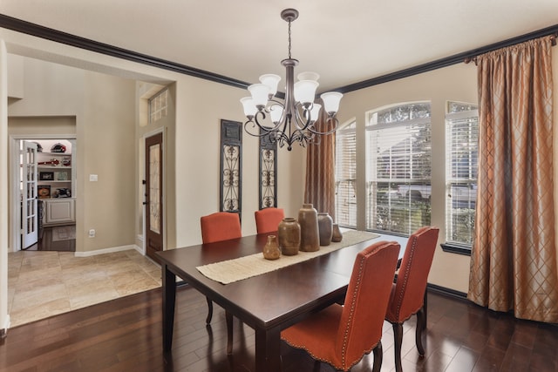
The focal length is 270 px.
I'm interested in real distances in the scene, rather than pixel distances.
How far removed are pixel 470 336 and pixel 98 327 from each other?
3.20 metres

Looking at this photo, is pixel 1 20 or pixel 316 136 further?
pixel 316 136

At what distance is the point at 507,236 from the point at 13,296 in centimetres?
517

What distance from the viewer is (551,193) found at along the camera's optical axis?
2.39 metres

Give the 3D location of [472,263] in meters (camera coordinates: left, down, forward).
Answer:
(-2.00, 0.80, 2.81)

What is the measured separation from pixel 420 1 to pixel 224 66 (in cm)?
215

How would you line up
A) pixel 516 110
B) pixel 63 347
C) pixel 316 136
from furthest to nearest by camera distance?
pixel 316 136 → pixel 516 110 → pixel 63 347

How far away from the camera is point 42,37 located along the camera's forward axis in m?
2.47

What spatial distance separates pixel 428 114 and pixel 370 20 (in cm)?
154

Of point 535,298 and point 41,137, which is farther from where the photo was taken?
point 41,137

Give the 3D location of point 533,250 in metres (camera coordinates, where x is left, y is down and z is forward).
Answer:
(-2.29, 0.58, 2.45)

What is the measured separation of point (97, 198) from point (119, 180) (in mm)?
460

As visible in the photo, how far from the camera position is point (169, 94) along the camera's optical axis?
3.50m

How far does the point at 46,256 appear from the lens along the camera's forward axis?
14.7 feet

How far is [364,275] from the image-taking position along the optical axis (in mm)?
1253

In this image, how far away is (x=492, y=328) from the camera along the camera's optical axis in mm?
2393

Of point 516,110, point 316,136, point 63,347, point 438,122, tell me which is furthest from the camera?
point 316,136

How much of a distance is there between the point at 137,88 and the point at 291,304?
16.5ft

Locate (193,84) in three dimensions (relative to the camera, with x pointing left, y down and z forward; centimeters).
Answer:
(108, -129, 347)

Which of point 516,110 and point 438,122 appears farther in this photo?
point 438,122

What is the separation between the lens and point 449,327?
242cm

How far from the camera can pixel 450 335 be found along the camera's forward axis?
2281 millimetres

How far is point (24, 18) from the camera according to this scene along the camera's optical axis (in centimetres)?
231
